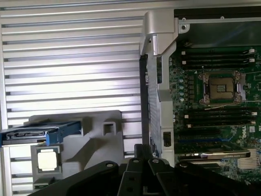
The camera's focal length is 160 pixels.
The spot at [125, 28] appears at a camera distance of 37 centimeters.
In the real scene, the spot at [190, 128] and the disk located at [40, 132] are separated by 29 centimeters, point to point.
In this image, the depth of the spot at [219, 172] is roughly 36 centimeters.
In the comparison between the disk located at [40, 132] and the spot at [72, 128], the closer to the camera is the disk located at [40, 132].
In terms of distance to the camera, between the spot at [222, 33] and the spot at [195, 73] the larger belongs to the spot at [195, 73].
Looking through the camera, the spot at [235, 122] is about 35 centimeters away.
Along the camera's viewing axis, the spot at [190, 128] is 36 centimeters out.
